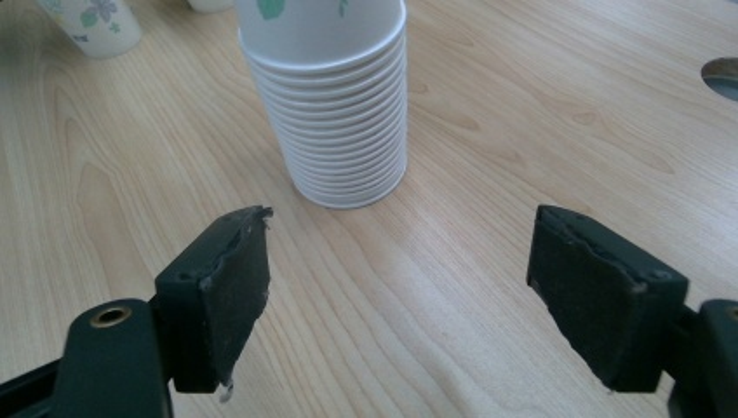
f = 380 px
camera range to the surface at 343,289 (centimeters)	19.1
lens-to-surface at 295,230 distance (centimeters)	21.3
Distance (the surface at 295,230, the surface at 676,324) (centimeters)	17.6
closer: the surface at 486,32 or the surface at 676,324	surface at 676,324
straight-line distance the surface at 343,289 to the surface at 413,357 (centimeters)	4.7
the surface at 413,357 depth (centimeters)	17.0
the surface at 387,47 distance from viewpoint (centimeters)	14.8
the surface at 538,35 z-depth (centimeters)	29.5
